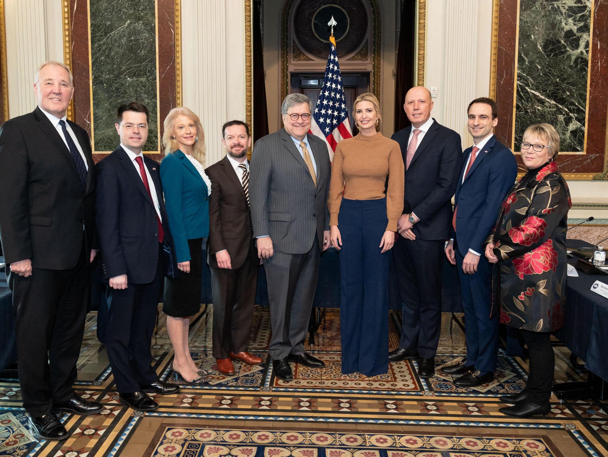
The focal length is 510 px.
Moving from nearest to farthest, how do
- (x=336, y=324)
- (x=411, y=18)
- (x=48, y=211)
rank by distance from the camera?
(x=48, y=211) < (x=336, y=324) < (x=411, y=18)

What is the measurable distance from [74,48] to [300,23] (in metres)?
4.15

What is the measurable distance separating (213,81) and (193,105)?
36 cm

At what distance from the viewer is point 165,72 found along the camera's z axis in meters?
5.85

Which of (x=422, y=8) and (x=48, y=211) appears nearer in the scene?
(x=48, y=211)

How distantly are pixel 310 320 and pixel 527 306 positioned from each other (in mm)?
1959

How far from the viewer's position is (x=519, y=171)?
5.88 metres

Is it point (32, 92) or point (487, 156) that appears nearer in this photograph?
point (487, 156)

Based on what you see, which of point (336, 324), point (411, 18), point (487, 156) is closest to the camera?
point (487, 156)

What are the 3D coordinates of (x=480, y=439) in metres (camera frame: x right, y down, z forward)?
(0.87, 1.04, 2.54)

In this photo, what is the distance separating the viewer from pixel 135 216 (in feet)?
8.82

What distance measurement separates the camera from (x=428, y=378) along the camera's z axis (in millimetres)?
3273

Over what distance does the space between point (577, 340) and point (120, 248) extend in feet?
8.03

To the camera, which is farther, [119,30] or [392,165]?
[119,30]

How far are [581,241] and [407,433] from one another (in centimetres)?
273

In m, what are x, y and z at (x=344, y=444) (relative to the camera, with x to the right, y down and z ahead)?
(0.20, 1.05, 2.49)

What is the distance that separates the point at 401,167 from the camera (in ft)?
10.1

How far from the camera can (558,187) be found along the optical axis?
2.55 metres

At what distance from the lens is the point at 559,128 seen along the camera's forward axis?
19.3 feet

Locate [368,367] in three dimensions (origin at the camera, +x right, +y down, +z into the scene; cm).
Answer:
(41, 88, 326)

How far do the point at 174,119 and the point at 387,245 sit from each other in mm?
1465

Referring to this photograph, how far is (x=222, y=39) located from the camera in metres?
5.83

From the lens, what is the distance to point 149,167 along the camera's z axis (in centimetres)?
285
